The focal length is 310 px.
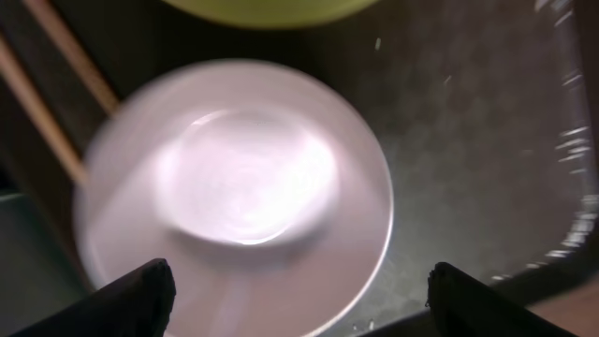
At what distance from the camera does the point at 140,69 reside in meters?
0.145

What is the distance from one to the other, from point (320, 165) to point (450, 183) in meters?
0.077

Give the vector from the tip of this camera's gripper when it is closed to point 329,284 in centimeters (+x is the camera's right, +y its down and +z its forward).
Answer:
(1.4, 1.9, 4.5)

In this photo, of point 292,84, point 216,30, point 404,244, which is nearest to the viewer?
point 292,84

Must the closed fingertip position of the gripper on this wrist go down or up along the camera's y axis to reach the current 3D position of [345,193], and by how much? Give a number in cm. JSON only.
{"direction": "up", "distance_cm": 2.2}

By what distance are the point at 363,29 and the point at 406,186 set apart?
3.39 inches

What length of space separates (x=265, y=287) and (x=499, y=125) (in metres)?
0.151

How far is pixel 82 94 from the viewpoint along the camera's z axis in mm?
146

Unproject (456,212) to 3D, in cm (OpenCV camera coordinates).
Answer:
(9.0, 2.5, 17.6)

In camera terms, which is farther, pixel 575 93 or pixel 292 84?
pixel 575 93

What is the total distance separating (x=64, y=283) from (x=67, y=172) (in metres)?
0.058

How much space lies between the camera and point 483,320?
69mm

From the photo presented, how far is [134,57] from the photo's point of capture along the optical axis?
14.4 centimetres

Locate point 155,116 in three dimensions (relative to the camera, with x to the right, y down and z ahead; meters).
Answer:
(-0.055, -0.020, 0.113)

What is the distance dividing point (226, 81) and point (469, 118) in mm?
128

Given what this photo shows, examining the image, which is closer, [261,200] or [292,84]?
[292,84]

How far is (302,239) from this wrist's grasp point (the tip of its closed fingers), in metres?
0.068

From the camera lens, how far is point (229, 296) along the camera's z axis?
0.146 metres

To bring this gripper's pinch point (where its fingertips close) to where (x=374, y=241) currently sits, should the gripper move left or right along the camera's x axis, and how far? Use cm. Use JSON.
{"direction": "right", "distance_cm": 3.2}

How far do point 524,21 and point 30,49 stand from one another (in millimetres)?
240

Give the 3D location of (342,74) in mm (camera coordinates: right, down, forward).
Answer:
(20, -47, 153)

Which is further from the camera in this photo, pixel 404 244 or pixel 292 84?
pixel 404 244

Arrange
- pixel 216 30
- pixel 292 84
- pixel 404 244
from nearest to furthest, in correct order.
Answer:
pixel 292 84 < pixel 216 30 < pixel 404 244

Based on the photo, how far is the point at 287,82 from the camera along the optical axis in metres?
0.113

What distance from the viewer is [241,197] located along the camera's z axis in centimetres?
15.8

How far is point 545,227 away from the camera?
18.2 cm

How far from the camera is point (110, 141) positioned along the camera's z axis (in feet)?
0.353
